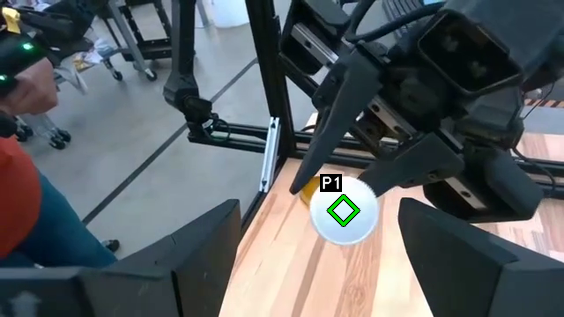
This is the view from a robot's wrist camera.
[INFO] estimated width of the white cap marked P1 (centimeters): 3
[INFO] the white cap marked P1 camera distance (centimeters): 11
